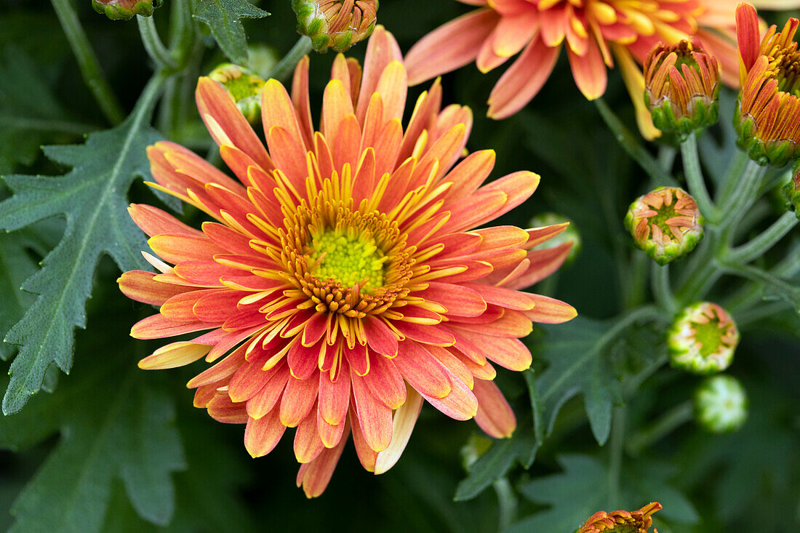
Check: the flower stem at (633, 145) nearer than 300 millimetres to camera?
Yes
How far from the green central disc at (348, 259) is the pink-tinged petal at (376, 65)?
Approximately 31 millimetres
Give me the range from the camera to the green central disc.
Approximately 181 millimetres
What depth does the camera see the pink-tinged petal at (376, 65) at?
Approximately 174 millimetres
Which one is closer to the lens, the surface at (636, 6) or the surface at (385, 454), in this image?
The surface at (385, 454)
